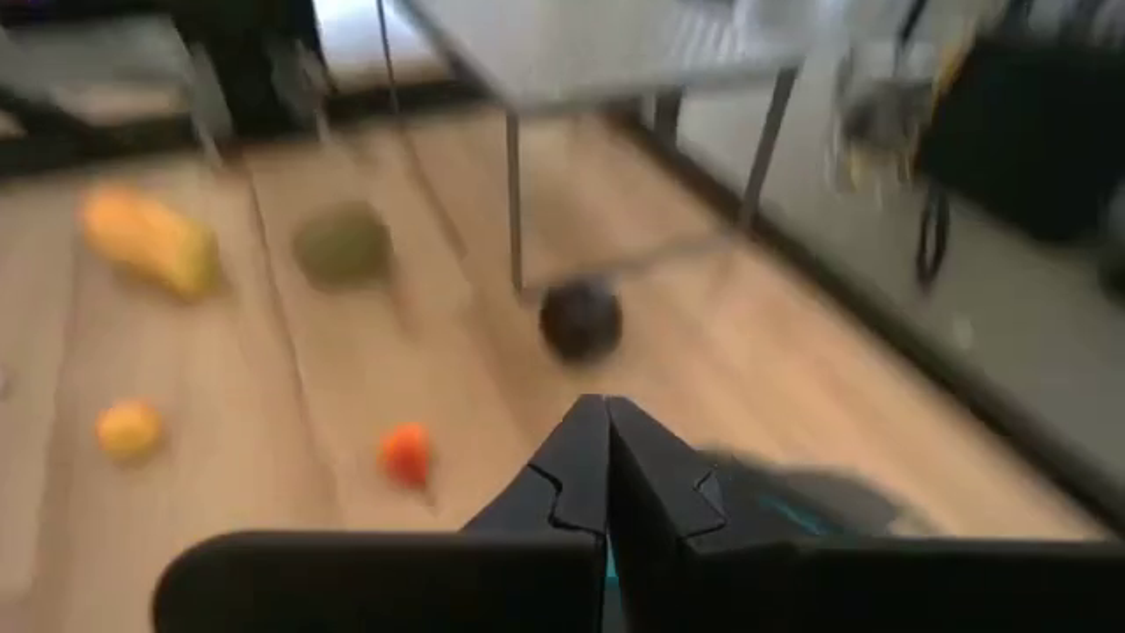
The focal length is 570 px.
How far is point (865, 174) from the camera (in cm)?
227.5
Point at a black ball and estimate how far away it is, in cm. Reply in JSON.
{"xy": [580, 313], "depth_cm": 36.8}
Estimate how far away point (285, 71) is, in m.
0.570
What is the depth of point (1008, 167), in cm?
197.4
